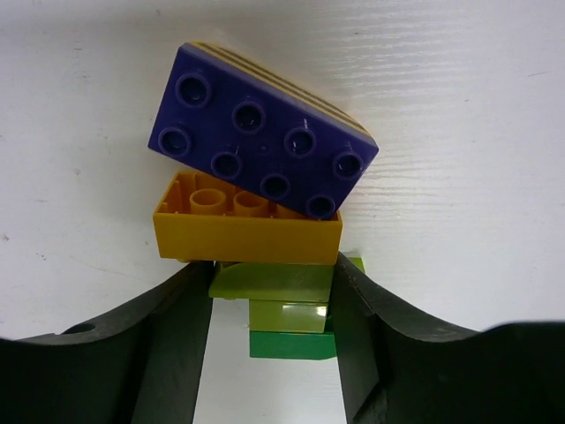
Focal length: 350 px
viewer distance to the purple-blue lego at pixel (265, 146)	10.1cm
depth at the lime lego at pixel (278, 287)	13.5cm
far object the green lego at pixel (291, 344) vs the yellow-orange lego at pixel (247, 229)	the green lego
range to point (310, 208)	11.3cm
